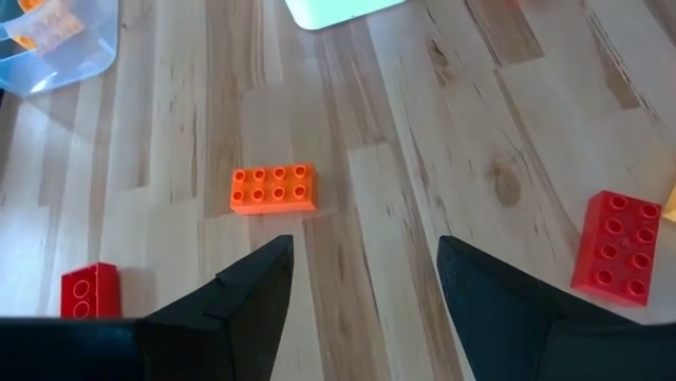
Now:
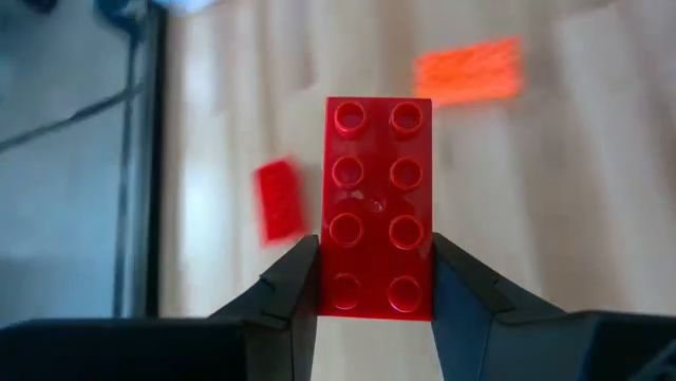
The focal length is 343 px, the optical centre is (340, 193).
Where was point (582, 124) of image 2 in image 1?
[361, 239]
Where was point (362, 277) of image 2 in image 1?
moved
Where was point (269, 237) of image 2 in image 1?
hidden
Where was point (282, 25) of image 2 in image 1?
[124, 122]
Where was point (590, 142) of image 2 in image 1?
[367, 255]
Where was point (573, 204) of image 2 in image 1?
[352, 311]
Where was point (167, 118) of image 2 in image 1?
out of view
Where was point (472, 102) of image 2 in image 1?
[281, 213]
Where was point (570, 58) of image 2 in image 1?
[356, 182]
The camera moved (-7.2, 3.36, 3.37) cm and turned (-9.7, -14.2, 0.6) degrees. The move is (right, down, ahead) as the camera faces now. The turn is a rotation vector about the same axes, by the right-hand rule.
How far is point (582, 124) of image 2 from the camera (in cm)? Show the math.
In image 1: (361, 239)
Lens distortion: small
Without the rotation = (361, 239) rotated by (9.7, 14.2, -0.6) degrees = (449, 180)
Shift in x = 449 - 582 = -133 px
Pixels from centre = 449 - 340 = 109 px
Depth = (focal length * move right - pixels from centre * move ahead) / shift = (343 * (-7.2) - 109 * 3.37) / (-133) = (-2469.6 - 367.33) / (-133) = -2836.93 / (-133) = 21.3 cm
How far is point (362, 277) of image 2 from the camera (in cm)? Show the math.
In image 1: it moved, so can't triangulate
Depth ≈ 9.4 cm
